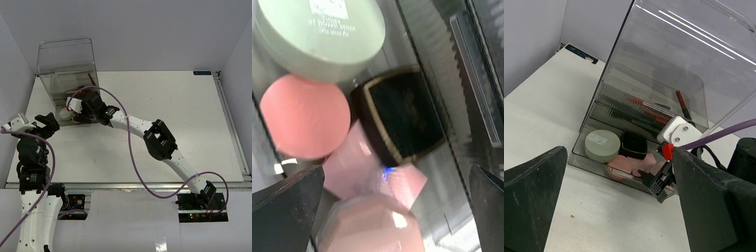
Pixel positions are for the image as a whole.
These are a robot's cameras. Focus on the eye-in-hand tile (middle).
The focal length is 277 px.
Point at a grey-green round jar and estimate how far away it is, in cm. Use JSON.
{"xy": [319, 22], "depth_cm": 15.3}
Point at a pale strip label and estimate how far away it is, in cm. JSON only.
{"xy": [326, 1], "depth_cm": 16.0}
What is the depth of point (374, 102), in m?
0.181
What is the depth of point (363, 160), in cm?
19.4
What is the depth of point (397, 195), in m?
0.205
